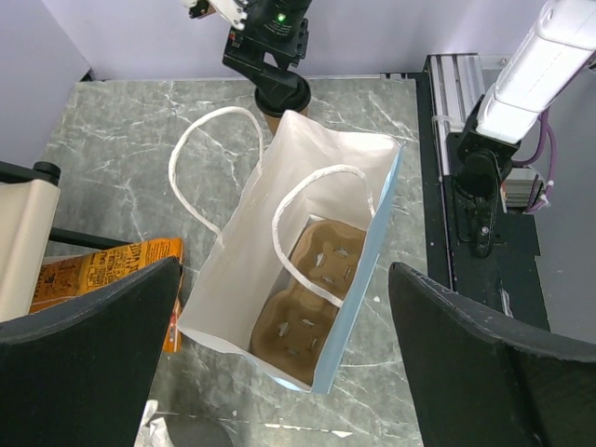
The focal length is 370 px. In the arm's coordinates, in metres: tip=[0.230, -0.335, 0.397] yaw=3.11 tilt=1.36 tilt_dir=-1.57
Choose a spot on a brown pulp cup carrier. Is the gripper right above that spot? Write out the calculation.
Brown pulp cup carrier: pixel (292, 326)
Going straight down, the gripper lands at: (324, 369)
Gap right in the picture ≈ -0.043 m
Gap up in the picture ≈ 0.054 m
Picture right, in the arm's axes = (cos(yaw), sin(yaw)) = (cos(3.11), sin(3.11)) = (-1.000, 0.032)
Picture up, in the arm's axes = (-sin(yaw), cos(yaw)) = (-0.032, -1.000)
Move = gap right × picture right + gap up × picture up = -0.043 × (-1.000, 0.032) + 0.054 × (-0.032, -1.000) = (0.041, -0.055) m
New position = tip + move = (0.230, -0.335) + (0.041, -0.055) = (0.271, -0.390) m
Distance to move = √(0.041² + (-0.055)²) = 0.069 m
Lined up (within 0.02 m)? 0.069 ≥ 0.02, so no
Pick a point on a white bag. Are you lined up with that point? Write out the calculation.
White bag: pixel (218, 311)
Going straight down, the gripper lands at: (324, 369)
Gap right in the picture ≈ -0.086 m
Gap up in the picture ≈ 0.027 m
Picture right, in the arm's axes = (cos(yaw), sin(yaw)) = (cos(3.11), sin(3.11)) = (-1.000, 0.032)
Picture up, in the arm's axes = (-sin(yaw), cos(yaw)) = (-0.032, -1.000)
Move = gap right × picture right + gap up × picture up = -0.086 × (-1.000, 0.032) + 0.027 × (-0.032, -1.000) = (0.085, -0.030) m
New position = tip + move = (0.230, -0.335) + (0.085, -0.030) = (0.315, -0.365) m
Distance to move = √(0.085² + (-0.030)²) = 0.090 m
Lined up (within 0.02 m)? 0.090 ≥ 0.02, so no
